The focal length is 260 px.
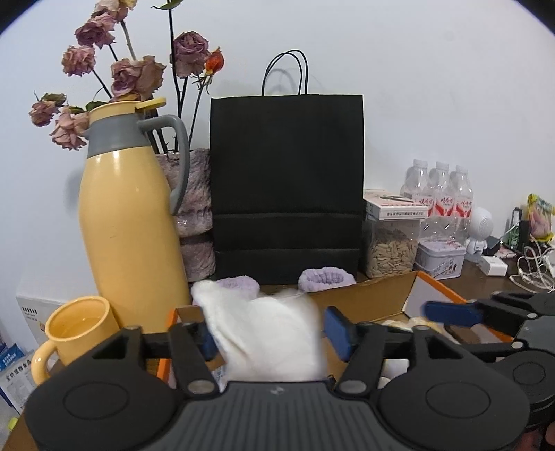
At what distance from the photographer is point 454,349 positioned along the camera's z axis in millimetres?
71

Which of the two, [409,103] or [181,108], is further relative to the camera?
[409,103]

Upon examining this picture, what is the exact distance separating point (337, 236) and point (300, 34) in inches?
16.84

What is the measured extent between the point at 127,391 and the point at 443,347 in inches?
4.07

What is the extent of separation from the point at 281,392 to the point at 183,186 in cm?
28.3

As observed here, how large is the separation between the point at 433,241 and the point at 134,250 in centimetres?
52.7

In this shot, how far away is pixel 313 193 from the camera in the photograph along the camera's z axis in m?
0.411

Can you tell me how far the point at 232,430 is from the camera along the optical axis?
0.145 feet

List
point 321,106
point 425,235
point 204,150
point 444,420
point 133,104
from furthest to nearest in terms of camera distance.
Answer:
point 425,235 → point 204,150 → point 321,106 → point 133,104 → point 444,420

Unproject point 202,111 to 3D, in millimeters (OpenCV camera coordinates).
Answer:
(-152, -280, 448)

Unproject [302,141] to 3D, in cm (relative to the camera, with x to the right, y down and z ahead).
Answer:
(4.0, -17.3, 38.4)

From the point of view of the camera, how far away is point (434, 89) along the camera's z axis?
1.390 feet

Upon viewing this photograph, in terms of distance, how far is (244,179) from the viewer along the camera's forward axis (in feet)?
1.337

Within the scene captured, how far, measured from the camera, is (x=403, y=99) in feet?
1.444

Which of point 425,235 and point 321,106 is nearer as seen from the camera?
point 321,106

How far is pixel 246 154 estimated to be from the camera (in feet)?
1.292

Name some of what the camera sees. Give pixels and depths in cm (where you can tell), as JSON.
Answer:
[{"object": "yellow mug", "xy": [75, 330]}, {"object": "white cloth", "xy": [266, 333]}, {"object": "black paper bag", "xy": [288, 181], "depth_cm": 40.7}, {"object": "open orange-edged cardboard box", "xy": [364, 299], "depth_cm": 32.0}, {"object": "yellow thermos jug", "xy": [128, 236], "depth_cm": 26.5}, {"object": "tin", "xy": [438, 260], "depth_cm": 42.5}]

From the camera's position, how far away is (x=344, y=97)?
0.346 m
